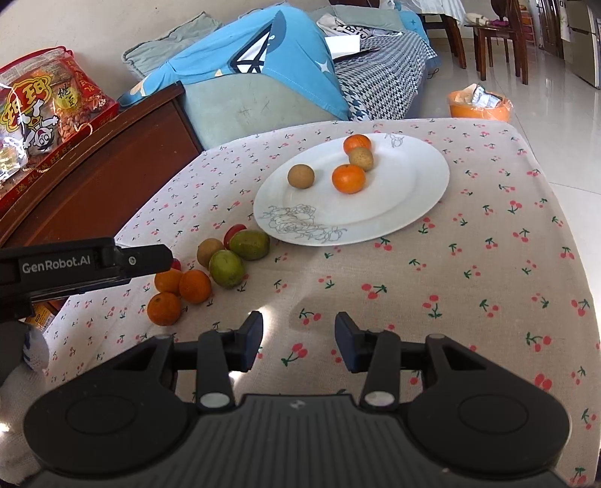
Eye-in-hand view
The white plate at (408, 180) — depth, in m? 0.250 metres
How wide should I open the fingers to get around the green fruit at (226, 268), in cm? 2.9 centimetres
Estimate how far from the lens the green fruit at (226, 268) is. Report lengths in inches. 8.7 inches
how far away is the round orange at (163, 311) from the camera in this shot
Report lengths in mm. 214 millimetres
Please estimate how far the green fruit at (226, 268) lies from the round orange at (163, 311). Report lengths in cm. 6.6 centimetres
